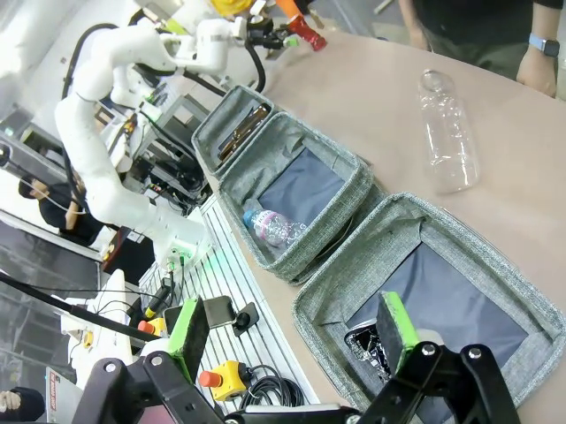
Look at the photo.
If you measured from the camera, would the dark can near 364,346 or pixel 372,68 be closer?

the dark can near 364,346

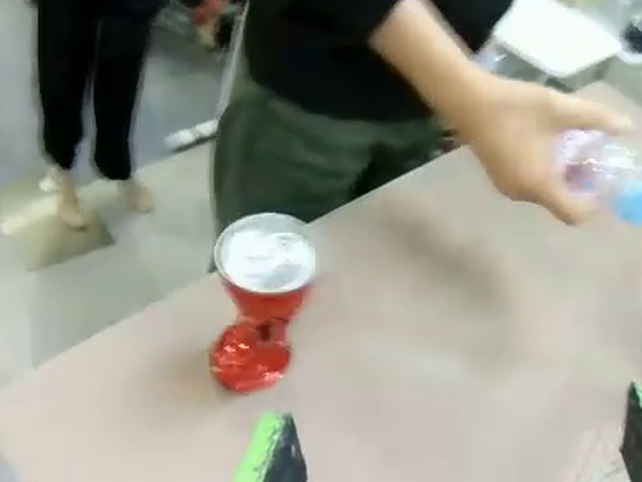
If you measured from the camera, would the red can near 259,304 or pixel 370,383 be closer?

the red can near 259,304

